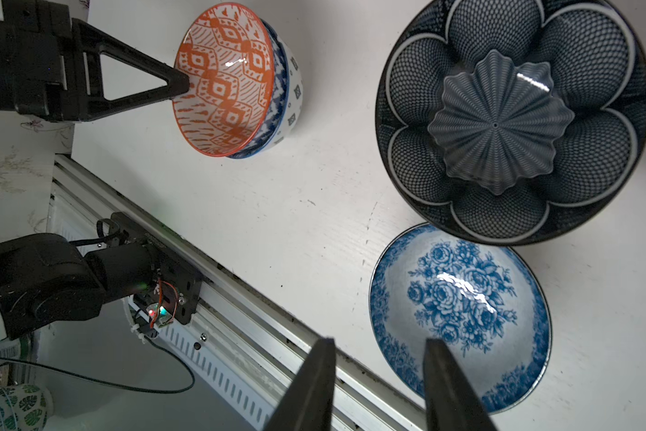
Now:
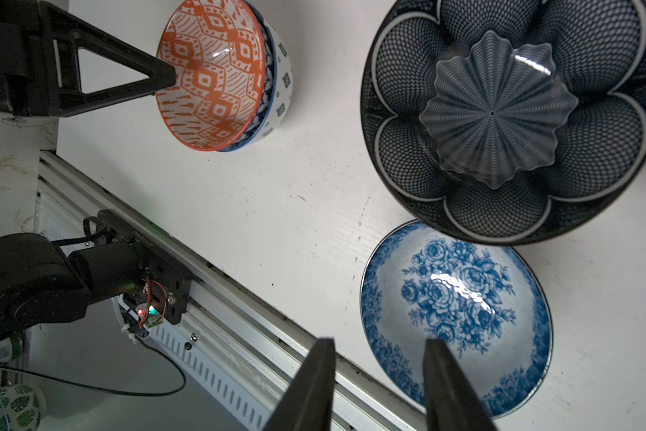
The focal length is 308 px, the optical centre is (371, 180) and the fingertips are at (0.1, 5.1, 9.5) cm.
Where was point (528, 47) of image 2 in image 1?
[528, 65]
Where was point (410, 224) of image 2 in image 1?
[417, 227]
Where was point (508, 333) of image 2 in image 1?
[509, 332]
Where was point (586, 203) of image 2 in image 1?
[581, 208]
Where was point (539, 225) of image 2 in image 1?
[538, 228]
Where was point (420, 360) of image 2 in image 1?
[421, 360]
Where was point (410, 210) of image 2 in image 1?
[419, 212]
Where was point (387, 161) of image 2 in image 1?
[399, 168]
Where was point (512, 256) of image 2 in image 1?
[514, 258]
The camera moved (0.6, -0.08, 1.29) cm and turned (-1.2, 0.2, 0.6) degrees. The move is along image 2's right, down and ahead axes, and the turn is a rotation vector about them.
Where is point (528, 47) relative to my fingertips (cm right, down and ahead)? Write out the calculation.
Match in image 1: (528, 65)
Lens distortion: small
Corrected for the turn = (528, 65) rotated by (1.2, -0.2, -0.6) degrees = (527, 56)
Shift in y = 56 − 47 = 9 px, too small to triangulate
Depth ≈ 15.1 cm
Right of the camera ≈ 7.7 cm
Down from the camera ≈ -6.1 cm
From the fingertips = (right, down, depth) − fingertips = (7.7, -6.1, 15.1) − (0.1, 5.1, 9.5) = (7.6, -11.2, 5.6) cm
Would closing now pinch that exact spot? no
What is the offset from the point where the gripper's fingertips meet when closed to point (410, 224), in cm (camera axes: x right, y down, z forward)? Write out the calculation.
Match in image 1: (417, 227)
Lens distortion: small
Corrected for the turn = (417, 227) rotated by (1.2, -0.2, -0.6) degrees = (416, 220)
Shift in x = 416 − 410 = 6 px, too small to triangulate
Depth ≈ 19.3 cm
Right of the camera ≈ 2.4 cm
Down from the camera ≈ 2.5 cm
From the fingertips = (right, down, depth) − fingertips = (2.4, 2.5, 19.3) − (0.1, 5.1, 9.5) = (2.3, -2.6, 9.8) cm
Would closing now pinch that exact spot? no
